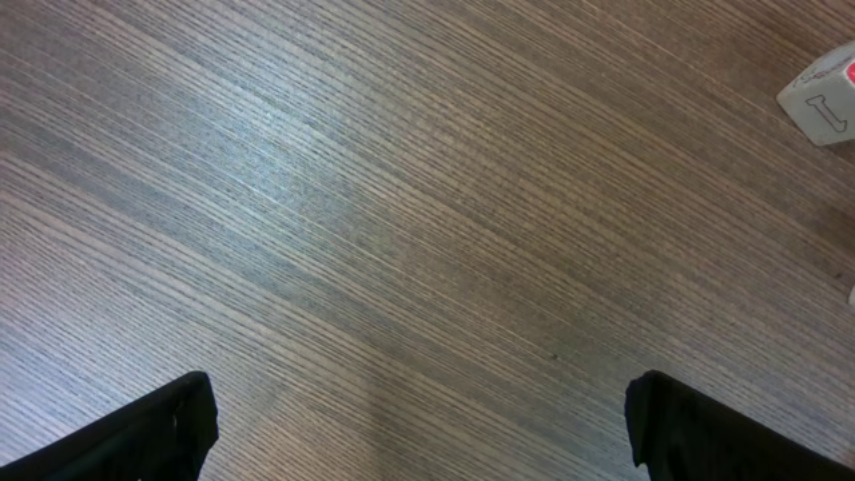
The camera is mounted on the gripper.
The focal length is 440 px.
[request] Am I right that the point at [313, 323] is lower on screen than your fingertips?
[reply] nope
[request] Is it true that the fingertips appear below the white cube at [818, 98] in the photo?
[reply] yep
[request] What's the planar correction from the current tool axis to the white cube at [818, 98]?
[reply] 16.0 centimeters to the right, 4.8 centimeters up
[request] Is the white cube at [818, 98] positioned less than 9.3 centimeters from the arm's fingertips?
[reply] nope
